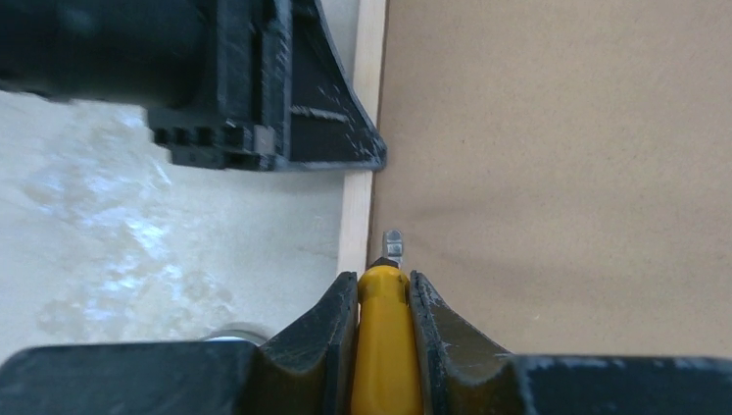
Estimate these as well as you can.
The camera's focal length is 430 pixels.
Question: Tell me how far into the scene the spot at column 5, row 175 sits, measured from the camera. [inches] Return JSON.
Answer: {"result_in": 11.0}

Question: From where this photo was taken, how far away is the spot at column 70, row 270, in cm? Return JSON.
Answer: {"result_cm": 27.0}

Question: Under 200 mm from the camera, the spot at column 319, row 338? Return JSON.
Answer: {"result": true}

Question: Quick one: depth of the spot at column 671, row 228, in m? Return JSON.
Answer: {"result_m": 0.212}

